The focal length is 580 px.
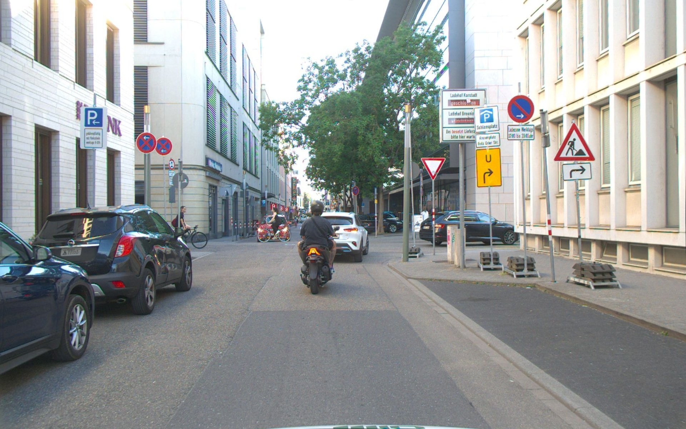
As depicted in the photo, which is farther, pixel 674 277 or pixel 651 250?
pixel 651 250

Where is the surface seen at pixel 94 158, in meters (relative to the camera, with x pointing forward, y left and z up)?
(17.93, 7.90, 1.56)

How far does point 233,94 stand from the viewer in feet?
153

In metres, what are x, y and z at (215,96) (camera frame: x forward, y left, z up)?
(38.77, 8.94, 7.33)

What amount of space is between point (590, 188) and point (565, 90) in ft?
9.82

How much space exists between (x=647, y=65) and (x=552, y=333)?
7.55m

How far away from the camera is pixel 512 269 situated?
42.0 feet

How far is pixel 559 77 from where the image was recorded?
56.6 ft

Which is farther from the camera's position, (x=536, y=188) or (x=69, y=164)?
(x=536, y=188)

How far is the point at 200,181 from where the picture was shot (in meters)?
34.1

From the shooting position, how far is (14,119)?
13.2 meters

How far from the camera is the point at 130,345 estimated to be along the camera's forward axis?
6.84m

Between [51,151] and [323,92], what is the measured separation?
25.9 m

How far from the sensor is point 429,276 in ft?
43.2

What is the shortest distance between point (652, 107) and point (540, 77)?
6797 millimetres

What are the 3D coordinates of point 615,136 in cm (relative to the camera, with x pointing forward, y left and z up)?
(1340, -620, 166)

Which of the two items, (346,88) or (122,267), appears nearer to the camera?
(122,267)

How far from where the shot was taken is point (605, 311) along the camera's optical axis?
8.58 m

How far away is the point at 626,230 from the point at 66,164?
14363mm

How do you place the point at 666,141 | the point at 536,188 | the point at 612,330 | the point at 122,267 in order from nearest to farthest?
1. the point at 612,330
2. the point at 122,267
3. the point at 666,141
4. the point at 536,188

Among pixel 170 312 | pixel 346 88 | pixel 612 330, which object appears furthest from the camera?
pixel 346 88

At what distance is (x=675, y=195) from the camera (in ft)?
39.5

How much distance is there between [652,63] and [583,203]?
4.46 m
